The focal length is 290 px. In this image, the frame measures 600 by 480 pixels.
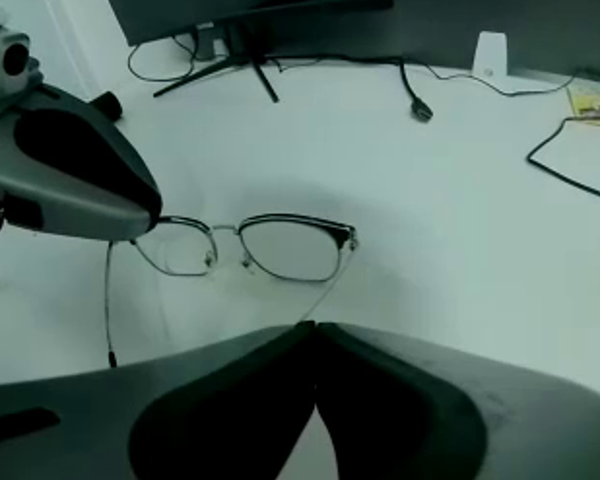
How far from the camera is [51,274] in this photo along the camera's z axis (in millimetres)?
229

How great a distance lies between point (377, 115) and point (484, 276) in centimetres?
20.6

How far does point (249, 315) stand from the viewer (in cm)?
16.9

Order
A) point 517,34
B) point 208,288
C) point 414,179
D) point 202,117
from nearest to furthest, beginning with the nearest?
point 208,288 → point 414,179 → point 517,34 → point 202,117

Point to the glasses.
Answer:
(292, 247)

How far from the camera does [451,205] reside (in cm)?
18.6

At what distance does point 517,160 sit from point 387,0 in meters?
0.212

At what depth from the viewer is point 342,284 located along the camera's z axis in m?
0.169

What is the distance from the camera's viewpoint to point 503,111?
0.241m

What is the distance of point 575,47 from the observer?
203mm

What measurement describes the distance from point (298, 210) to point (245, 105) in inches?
9.42

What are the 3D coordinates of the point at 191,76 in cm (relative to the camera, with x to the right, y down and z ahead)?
(-22.2, -31.5, 50.6)

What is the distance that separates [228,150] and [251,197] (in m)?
0.094

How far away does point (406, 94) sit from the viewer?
302 mm

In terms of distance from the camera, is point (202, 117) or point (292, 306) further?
point (202, 117)

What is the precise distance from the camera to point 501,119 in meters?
0.234

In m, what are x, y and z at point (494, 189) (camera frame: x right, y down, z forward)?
(0.139, -0.031, 0.184)

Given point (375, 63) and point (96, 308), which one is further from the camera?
point (375, 63)
